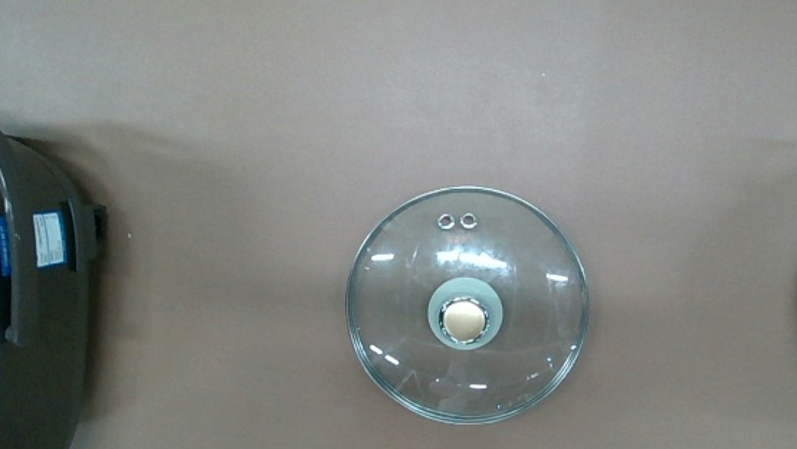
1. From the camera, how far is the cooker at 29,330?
40.9 centimetres.
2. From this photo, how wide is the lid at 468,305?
22.7 centimetres.
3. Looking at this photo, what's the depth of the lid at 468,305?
50.4 centimetres.
